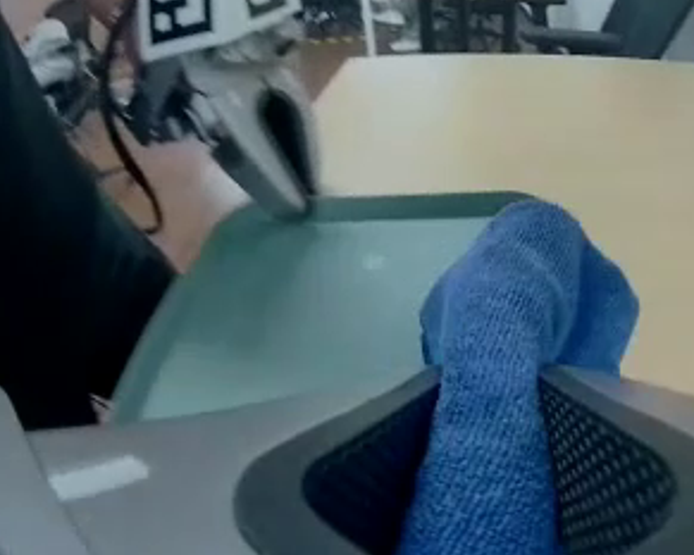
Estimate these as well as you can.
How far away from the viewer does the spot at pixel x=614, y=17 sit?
709 mm
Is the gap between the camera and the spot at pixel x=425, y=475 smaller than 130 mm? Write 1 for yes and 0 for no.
1
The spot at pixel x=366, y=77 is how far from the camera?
460 mm
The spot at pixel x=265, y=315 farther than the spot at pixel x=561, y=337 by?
130 mm
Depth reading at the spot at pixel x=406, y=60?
483 mm
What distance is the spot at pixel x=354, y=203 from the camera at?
266 mm
